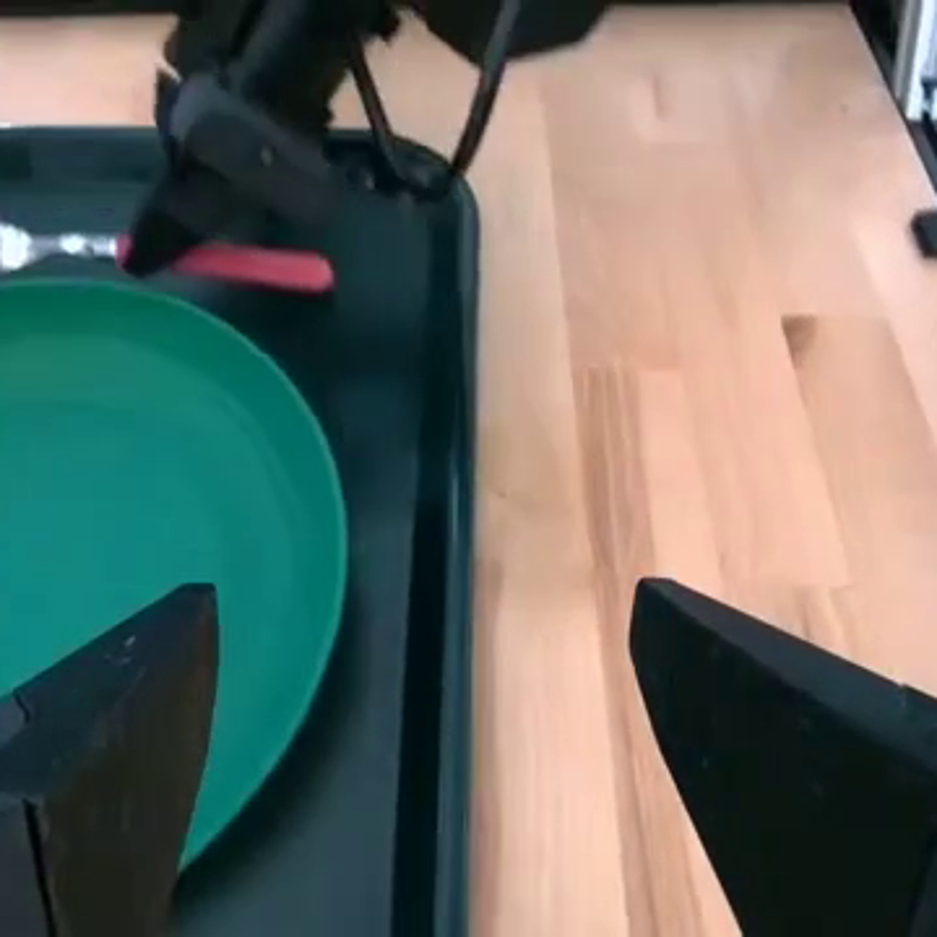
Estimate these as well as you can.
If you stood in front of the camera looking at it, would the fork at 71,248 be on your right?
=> Yes
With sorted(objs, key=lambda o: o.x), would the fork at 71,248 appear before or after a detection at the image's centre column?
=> Before
